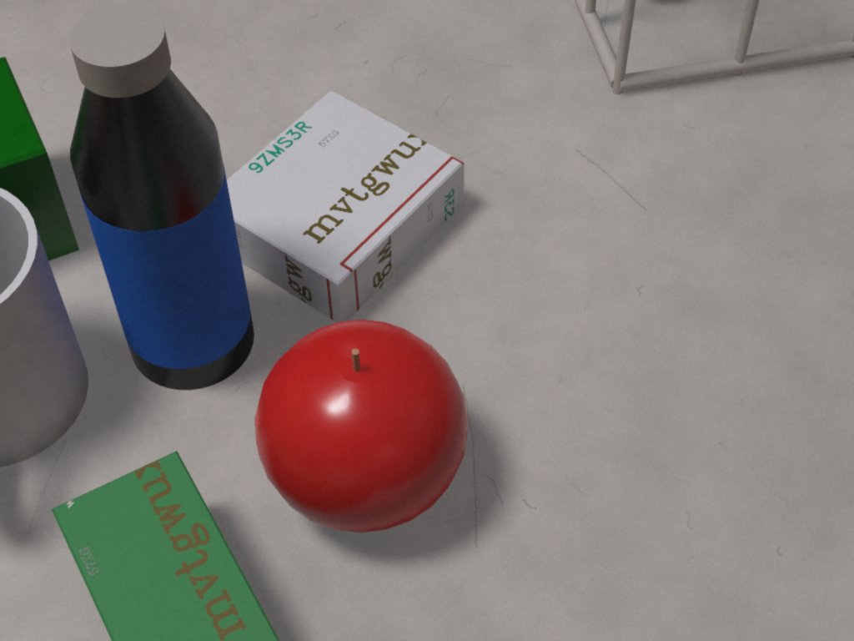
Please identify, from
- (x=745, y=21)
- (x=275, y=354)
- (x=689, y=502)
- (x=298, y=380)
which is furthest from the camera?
(x=745, y=21)

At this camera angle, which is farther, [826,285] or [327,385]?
[826,285]

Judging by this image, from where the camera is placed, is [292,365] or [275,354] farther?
[275,354]

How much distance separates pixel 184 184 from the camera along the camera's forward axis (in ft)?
1.48

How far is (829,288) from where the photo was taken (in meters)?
0.57

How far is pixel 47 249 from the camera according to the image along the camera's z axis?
572 mm

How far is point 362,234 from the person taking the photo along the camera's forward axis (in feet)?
1.80

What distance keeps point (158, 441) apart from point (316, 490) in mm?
96

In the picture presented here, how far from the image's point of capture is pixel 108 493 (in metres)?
0.46

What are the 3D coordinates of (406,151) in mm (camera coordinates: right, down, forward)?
(-9, -73, 577)

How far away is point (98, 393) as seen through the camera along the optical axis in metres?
0.54

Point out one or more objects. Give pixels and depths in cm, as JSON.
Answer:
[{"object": "bottle", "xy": [158, 203], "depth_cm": 45.1}]

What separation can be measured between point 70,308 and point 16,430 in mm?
76

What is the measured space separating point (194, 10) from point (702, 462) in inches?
13.67

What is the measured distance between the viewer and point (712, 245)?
0.58m

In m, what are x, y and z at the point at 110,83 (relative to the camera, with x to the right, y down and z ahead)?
(-0.099, -0.074, 0.420)

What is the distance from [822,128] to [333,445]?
1.005 feet

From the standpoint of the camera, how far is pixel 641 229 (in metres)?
0.59
